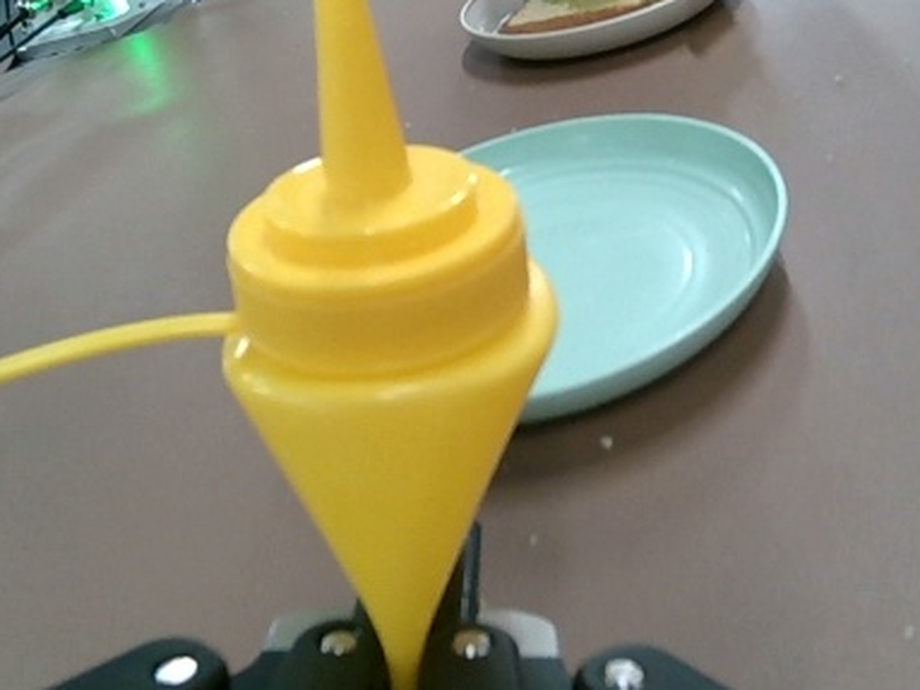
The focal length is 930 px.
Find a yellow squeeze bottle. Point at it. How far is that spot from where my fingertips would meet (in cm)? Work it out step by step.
Where the fingertips would meet: pixel (434, 576), depth ≈ 16.4 cm
Yellow squeeze bottle: pixel (385, 347), depth ≈ 11.3 cm
Ahead = object depth - fingertip depth = 11.3 - 16.4 = -5.1 cm
Right of the fingertips ≈ -0.3 cm
Down from the fingertips ≈ -4.6 cm
Total distance = sqrt(ahead^2 + right^2 + down^2) = sqrt((-5.1)^2 + (-0.3)^2 + (-4.6)^2) = 6.9 cm
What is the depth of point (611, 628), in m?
0.241
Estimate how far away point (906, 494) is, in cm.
25.0
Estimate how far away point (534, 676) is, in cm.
11.6
